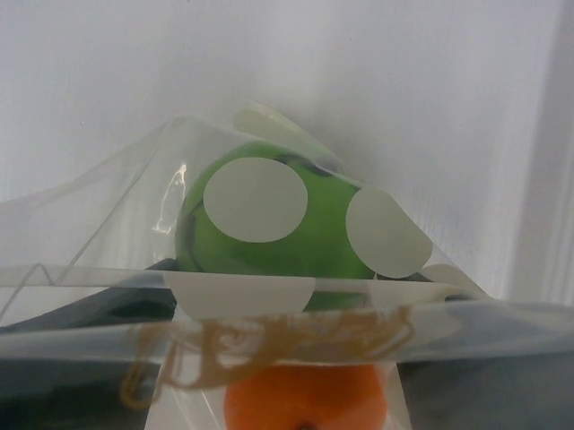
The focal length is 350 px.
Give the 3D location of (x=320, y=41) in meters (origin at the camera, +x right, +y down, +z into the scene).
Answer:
(0.018, -0.094, 0.186)

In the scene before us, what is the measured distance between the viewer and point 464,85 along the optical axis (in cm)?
18.3

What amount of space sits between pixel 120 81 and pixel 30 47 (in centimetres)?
5.5

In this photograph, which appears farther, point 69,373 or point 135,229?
point 135,229

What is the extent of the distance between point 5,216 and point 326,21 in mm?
209

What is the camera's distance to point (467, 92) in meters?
0.183

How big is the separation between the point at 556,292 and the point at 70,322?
220 millimetres

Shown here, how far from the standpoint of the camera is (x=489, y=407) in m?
0.070

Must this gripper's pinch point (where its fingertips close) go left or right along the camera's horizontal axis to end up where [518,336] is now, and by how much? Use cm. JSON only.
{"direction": "right", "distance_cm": 5.1}

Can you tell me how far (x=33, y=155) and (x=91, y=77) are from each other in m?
0.055

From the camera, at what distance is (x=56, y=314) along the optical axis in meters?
0.085

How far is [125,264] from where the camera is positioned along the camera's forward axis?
196 mm

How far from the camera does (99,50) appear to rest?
0.192 m

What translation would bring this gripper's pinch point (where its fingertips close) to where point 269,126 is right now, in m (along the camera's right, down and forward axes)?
(-0.006, -0.069, 0.039)

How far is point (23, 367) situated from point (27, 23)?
0.699ft

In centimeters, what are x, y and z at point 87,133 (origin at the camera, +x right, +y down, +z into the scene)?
(-11.1, -4.7, 19.4)

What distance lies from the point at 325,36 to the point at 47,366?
0.186m

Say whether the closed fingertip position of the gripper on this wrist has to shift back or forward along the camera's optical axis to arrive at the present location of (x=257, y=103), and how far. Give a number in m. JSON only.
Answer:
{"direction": "forward", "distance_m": 0.040}

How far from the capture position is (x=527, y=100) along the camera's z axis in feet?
0.598

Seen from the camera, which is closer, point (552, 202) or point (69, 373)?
point (69, 373)

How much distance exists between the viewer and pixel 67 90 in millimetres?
194

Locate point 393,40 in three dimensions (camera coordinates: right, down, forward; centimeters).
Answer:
(5.6, -9.4, 18.5)

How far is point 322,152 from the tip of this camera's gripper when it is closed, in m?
0.071

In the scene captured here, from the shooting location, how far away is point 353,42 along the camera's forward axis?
0.609 ft
